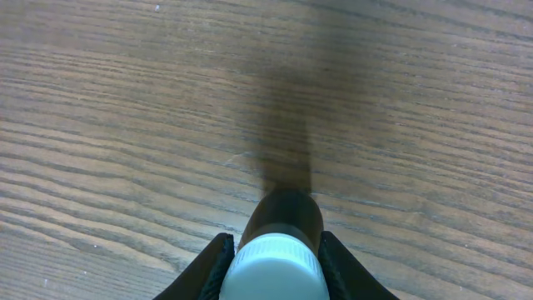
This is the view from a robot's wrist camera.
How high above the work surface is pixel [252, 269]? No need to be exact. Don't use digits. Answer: Eleven centimetres.
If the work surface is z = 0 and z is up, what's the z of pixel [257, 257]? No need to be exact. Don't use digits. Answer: Eleven centimetres.
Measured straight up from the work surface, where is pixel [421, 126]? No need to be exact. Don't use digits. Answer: Zero centimetres.
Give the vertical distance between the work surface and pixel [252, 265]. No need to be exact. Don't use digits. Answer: Eleven centimetres.
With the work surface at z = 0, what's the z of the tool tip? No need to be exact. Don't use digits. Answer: Nine centimetres.
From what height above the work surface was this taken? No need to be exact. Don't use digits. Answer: Eighteen centimetres.
